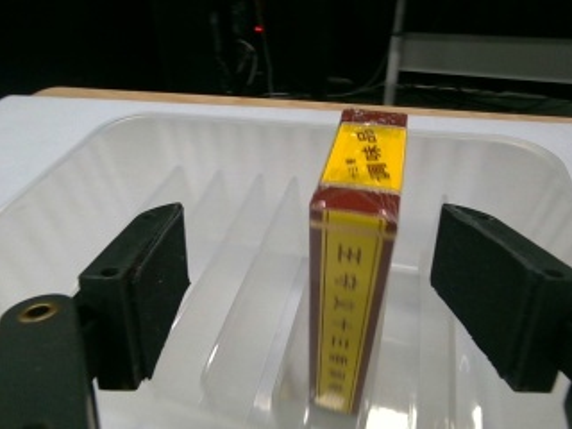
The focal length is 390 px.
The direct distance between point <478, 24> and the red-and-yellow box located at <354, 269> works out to 175.6 centimetres.
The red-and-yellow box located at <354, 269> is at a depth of 11.6 centimetres.
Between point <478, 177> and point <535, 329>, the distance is 14.2 centimetres.
